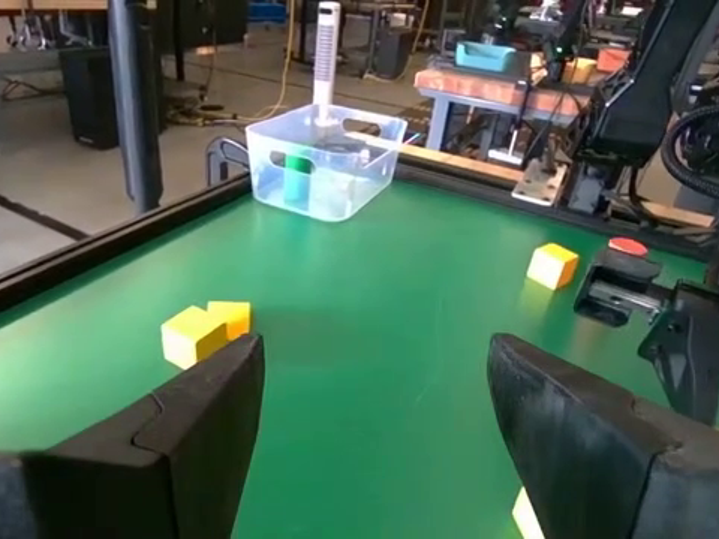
what's the real distance the point at (246,232) to the point at (111,241)
In cm, please. Roughly is fine. Reply in plain English.
roughly 13cm
Checking: how far is the point at (246,232) from my camera right now (cm)? Roughly is fine. Reply in plain English.
Around 50cm.
From where this photo was taken, how far away is the point at (318,461) (cm)? Roughly is fine. Reply in plain English.
Depth: 27cm.
